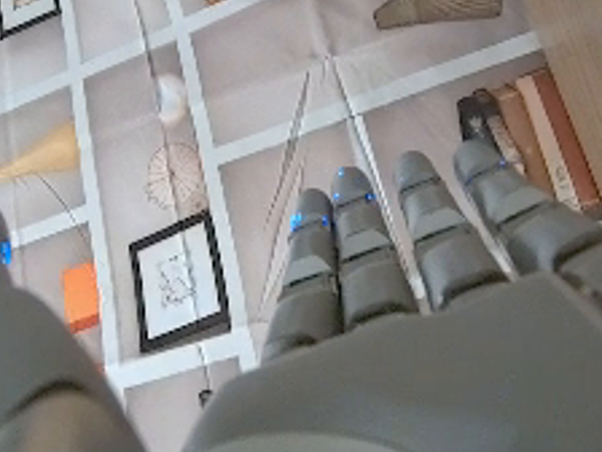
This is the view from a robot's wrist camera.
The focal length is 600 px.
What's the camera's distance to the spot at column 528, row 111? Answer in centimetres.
53.6 centimetres.

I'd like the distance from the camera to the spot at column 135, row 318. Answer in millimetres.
609 millimetres.

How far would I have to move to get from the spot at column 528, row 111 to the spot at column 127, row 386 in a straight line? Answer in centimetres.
44.9 centimetres.

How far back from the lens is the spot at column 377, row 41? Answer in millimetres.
585 millimetres.

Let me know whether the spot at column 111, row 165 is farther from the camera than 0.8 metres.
Nope.

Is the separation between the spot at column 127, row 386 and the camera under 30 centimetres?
Nope.

